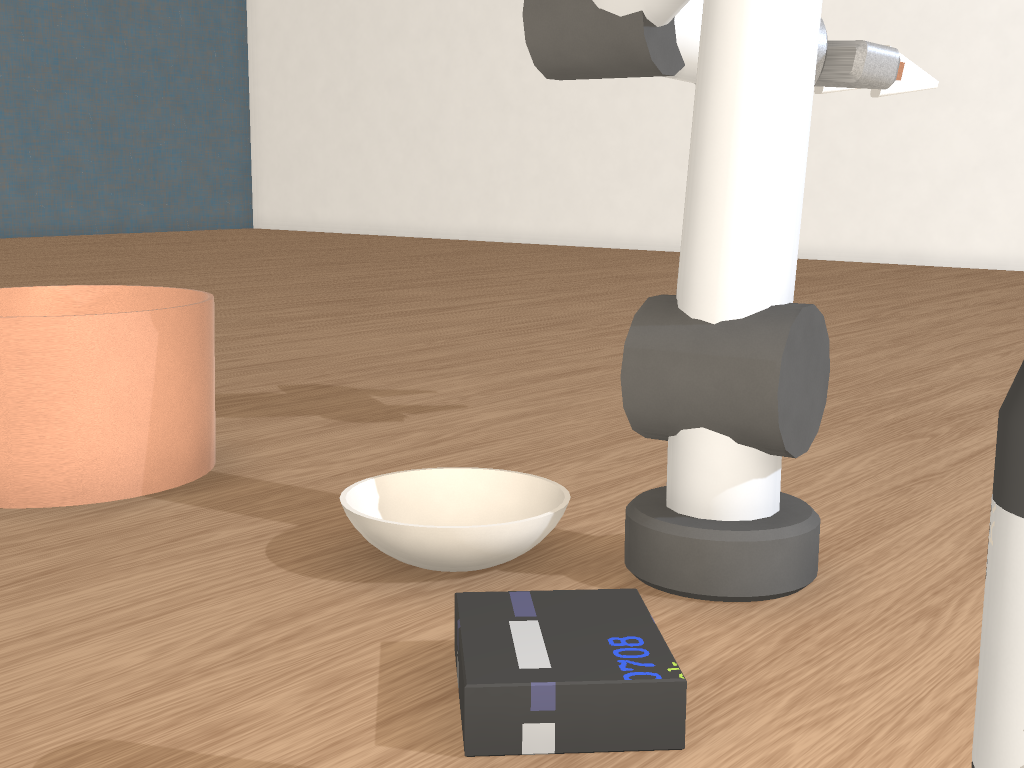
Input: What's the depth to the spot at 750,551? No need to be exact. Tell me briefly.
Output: 569 mm.
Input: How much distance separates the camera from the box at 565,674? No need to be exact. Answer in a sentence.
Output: I'd estimate 427 mm.
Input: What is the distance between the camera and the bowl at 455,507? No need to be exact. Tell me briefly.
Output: Somewhere near 686 mm.
